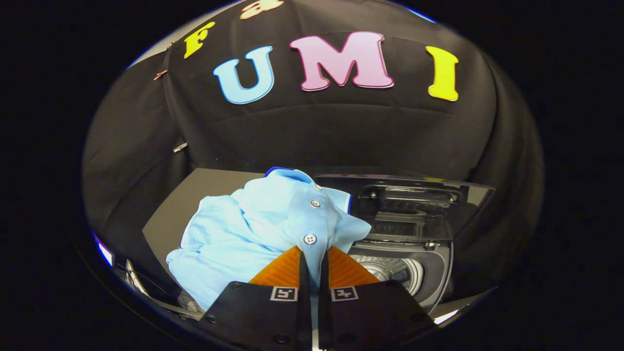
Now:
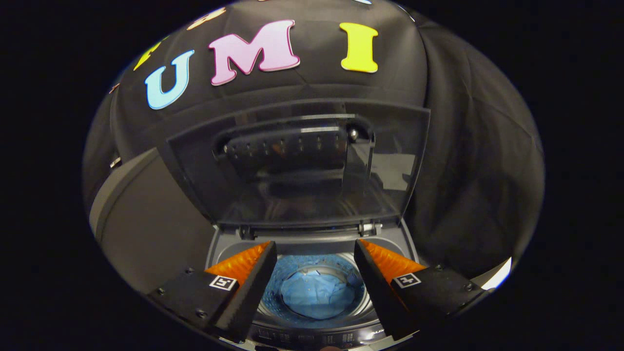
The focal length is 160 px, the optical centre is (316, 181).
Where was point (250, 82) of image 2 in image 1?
[343, 94]
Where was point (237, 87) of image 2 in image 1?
[329, 97]
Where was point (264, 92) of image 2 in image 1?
[355, 108]
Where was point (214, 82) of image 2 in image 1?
[305, 87]
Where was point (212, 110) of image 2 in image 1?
[304, 115]
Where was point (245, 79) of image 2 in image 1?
[337, 90]
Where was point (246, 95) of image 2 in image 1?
[339, 106]
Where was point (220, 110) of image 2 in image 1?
[311, 116]
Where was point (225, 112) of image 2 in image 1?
[317, 119]
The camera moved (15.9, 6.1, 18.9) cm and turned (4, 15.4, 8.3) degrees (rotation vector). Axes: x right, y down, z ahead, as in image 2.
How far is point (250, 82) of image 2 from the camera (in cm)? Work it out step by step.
In image 1: (343, 94)
Lens distortion: too large to triangulate
Estimated depth ≈ 50.5 cm
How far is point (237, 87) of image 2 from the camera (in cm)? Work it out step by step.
In image 1: (329, 97)
Lens distortion: too large to triangulate
Estimated depth ≈ 51.1 cm
